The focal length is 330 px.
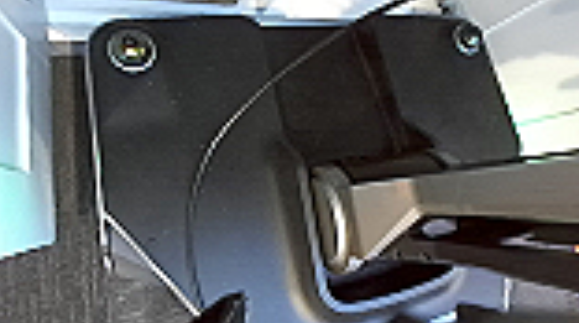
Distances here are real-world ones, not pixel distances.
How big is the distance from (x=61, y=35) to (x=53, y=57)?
46 mm

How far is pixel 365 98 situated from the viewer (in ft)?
1.762

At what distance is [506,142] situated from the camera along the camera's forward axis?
56.3 cm

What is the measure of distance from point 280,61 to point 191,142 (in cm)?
20.4

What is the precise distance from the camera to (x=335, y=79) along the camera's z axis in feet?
1.751

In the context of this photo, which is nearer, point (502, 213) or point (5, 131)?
point (502, 213)

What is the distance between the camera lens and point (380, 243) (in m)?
0.298

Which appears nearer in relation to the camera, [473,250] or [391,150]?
[473,250]

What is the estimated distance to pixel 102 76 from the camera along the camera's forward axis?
15.39 inches

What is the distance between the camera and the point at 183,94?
41.6 cm

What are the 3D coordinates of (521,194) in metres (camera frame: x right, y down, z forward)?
(0.133, 0.019, 0.191)

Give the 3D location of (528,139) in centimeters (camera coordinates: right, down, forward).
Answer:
(45.8, -4.3, 64.1)

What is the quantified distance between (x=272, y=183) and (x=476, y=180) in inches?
9.57

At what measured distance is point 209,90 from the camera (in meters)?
0.429

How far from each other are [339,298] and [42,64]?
0.563 meters

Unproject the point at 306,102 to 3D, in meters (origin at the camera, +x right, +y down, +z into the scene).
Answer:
(0.025, -0.089, 0.503)

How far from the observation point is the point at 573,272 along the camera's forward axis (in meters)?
0.176

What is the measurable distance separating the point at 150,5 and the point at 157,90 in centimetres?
30.2

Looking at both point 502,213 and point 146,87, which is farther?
point 146,87

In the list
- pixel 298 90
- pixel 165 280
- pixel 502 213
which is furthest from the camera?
pixel 298 90

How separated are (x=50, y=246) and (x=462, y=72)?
0.782 m

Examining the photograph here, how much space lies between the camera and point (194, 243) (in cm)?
37.4

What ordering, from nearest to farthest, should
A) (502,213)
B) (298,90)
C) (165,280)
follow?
(502,213), (165,280), (298,90)
